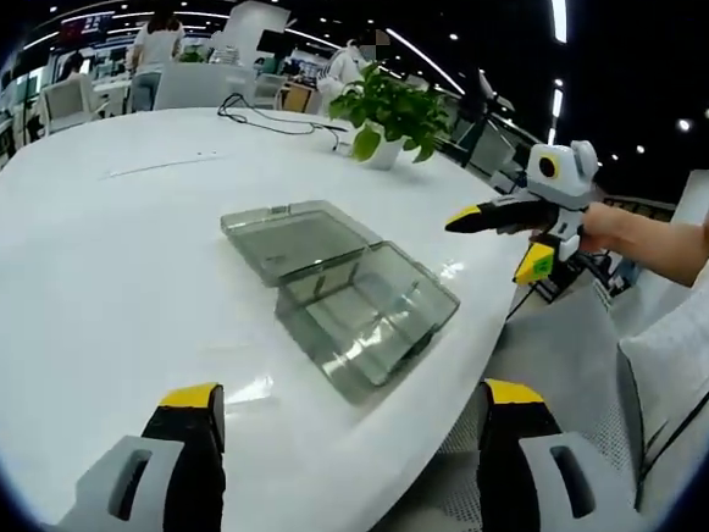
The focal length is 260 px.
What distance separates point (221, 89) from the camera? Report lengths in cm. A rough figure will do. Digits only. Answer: 83
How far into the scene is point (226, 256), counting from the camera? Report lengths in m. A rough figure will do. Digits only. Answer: 0.26
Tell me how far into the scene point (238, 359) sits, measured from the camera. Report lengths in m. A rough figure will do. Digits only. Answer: 0.18
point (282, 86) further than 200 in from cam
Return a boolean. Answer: false
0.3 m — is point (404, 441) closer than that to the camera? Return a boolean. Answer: true
